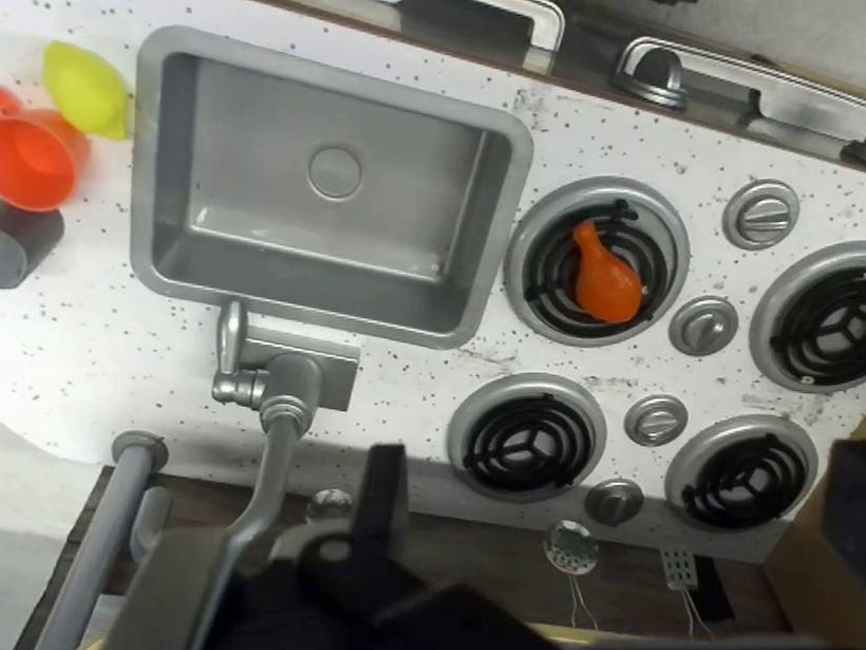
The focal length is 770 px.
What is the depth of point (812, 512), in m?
0.69
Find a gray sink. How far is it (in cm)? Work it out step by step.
Position in the image: (161, 160)
Opposite edges: (133, 150), (503, 247)
Apparent span = sqrt((503 - 133)^2 + (247 - 150)^2) = 383 px
Physical span: about 24.7 cm
Distance = focal length * physical span / apparent span = 770 * 24.7 / 383 = 49.7 cm
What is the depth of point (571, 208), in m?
0.52
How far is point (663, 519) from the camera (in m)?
0.70
